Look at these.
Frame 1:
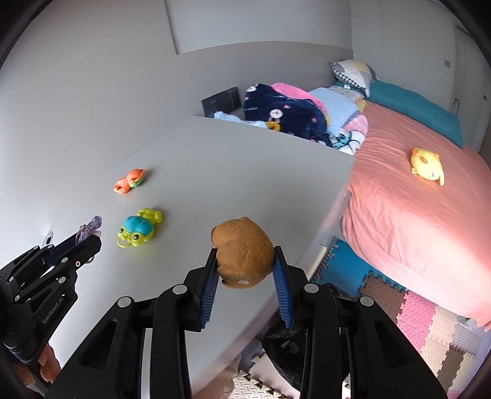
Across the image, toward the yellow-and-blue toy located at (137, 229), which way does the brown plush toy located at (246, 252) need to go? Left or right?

Left

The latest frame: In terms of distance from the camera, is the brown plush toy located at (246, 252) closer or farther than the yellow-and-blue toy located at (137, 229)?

Closer

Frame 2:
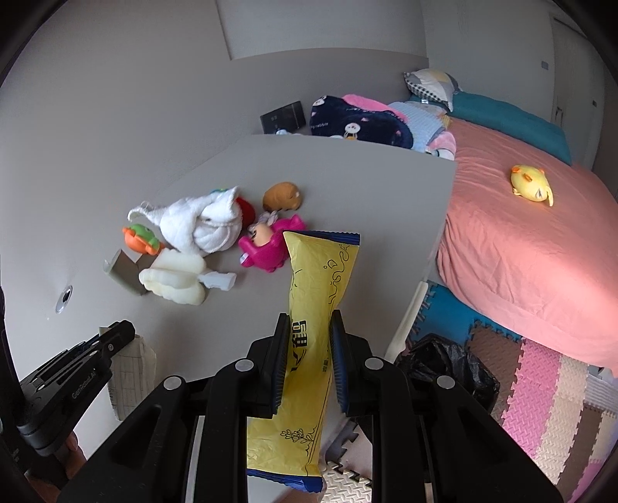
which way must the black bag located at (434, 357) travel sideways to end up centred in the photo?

Left

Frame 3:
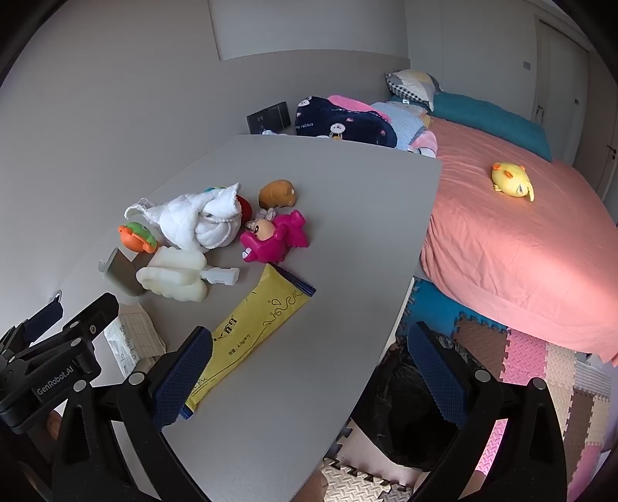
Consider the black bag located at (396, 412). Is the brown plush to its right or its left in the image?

Left

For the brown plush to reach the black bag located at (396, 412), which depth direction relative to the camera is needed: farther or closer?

Farther

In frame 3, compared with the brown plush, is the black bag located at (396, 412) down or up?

Down

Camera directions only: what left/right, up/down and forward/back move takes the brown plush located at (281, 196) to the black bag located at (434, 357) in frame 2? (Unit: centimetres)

Right: 43 centimetres, down: 38 centimetres, forward: 37 centimetres

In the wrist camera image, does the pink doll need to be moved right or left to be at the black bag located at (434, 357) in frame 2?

Right

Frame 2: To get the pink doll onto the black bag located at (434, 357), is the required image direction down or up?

Down

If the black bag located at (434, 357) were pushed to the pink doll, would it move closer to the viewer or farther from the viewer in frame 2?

Closer

